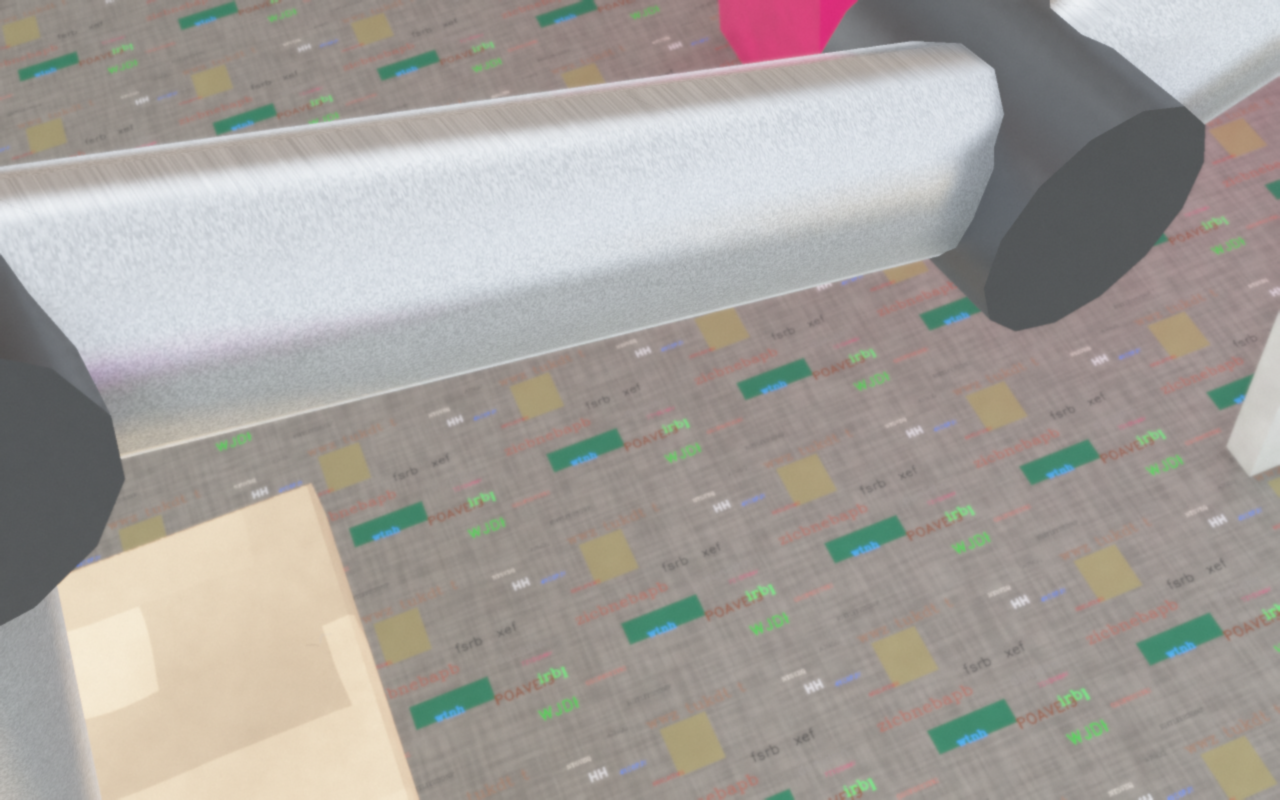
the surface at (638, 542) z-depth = 1.5 m.
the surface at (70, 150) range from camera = 1.9 m.
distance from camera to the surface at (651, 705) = 1.4 m.
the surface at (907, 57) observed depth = 0.3 m.
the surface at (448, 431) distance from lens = 1.6 m.
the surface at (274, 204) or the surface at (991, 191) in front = The surface at (274, 204).
